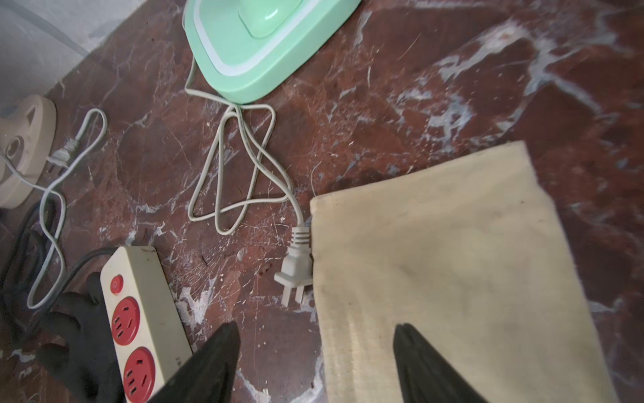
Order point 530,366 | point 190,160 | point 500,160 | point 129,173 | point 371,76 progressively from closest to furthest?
1. point 530,366
2. point 500,160
3. point 371,76
4. point 190,160
5. point 129,173

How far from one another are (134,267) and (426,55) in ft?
0.989

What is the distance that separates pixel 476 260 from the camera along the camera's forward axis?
12.2 cm

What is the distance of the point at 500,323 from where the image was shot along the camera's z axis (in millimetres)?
112

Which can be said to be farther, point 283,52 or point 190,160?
point 190,160

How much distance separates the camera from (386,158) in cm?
16.3

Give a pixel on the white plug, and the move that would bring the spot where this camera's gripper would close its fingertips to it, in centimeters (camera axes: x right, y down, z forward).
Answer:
(294, 269), offset (-1.4, -0.9, 5.7)

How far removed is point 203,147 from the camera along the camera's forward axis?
245mm

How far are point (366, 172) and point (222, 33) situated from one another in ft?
0.671

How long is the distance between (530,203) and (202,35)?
0.317 metres

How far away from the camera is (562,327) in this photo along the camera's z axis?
10.3 centimetres

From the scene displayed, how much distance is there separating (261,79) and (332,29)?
73 mm

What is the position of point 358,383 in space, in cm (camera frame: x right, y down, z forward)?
(2.7, 10.1, 13.7)

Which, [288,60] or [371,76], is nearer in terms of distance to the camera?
[371,76]

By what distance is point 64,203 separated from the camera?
0.352m

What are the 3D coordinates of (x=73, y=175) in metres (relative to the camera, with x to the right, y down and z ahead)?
(-0.384, -0.041, 0.361)

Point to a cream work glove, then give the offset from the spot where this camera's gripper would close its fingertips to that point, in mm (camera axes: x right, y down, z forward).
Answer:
(453, 261), offset (77, -20, 32)

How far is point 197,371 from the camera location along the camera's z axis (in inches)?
2.65

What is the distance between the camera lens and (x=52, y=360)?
24.9cm
